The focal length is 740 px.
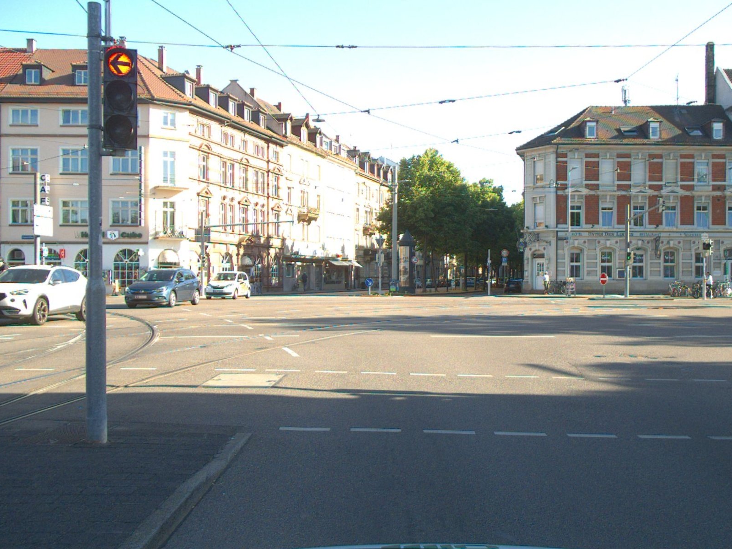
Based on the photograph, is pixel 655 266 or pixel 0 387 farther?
pixel 655 266

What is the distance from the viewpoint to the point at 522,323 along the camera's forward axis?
2049cm

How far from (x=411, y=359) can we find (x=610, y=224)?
49.0 meters

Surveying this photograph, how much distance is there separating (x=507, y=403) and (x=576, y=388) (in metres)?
1.58

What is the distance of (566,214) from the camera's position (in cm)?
5717

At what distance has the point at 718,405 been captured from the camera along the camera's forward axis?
28.3ft

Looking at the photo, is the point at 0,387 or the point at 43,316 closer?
the point at 0,387

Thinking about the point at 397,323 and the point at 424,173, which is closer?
the point at 397,323

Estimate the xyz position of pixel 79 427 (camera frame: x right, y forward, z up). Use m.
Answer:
(-2.64, 6.97, -1.35)

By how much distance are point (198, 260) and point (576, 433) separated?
185ft

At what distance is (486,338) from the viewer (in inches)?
632

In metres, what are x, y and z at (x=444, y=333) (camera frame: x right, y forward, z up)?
(1.86, 17.37, -1.33)

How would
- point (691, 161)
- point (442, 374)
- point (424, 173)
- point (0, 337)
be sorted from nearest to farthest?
1. point (442, 374)
2. point (0, 337)
3. point (691, 161)
4. point (424, 173)

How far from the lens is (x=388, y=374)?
10.5 m

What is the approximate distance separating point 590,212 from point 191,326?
4420cm

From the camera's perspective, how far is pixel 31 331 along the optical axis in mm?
17636

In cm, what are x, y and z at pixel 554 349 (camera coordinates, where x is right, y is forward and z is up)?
(364, 1414, -138)

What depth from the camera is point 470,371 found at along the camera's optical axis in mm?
10977

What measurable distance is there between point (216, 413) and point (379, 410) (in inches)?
67.5

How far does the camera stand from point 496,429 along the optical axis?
23.6 ft

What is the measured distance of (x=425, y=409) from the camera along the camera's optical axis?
8.05 metres

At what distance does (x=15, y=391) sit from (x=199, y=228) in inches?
2094

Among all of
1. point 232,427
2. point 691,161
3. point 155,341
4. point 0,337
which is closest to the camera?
point 232,427
